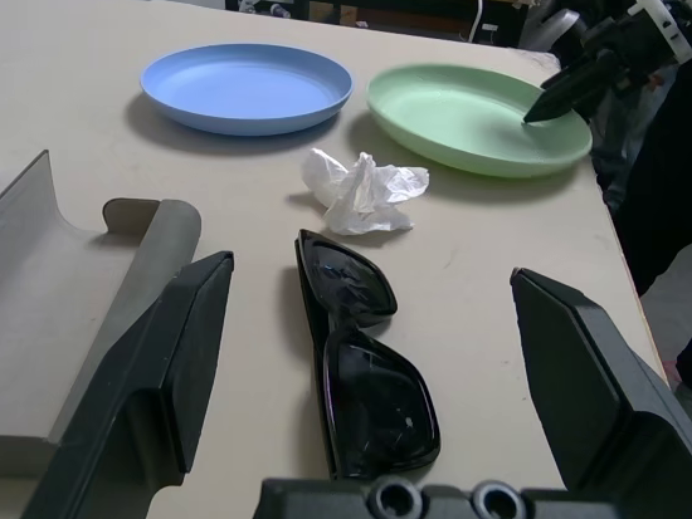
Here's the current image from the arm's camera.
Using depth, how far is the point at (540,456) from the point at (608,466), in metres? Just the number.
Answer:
0.147
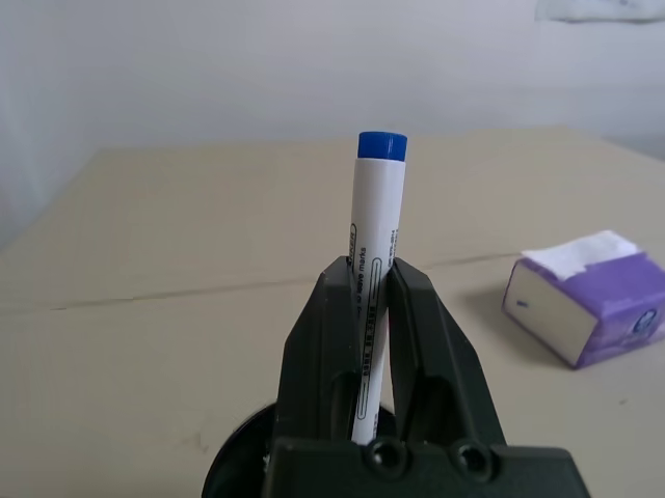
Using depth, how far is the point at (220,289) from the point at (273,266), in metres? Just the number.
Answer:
0.069
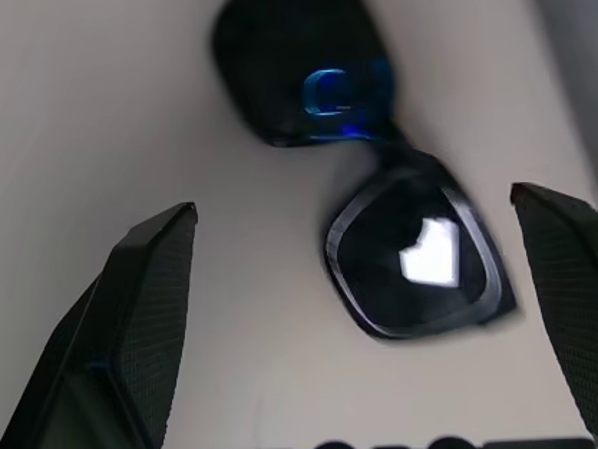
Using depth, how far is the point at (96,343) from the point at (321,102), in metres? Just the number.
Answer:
0.122
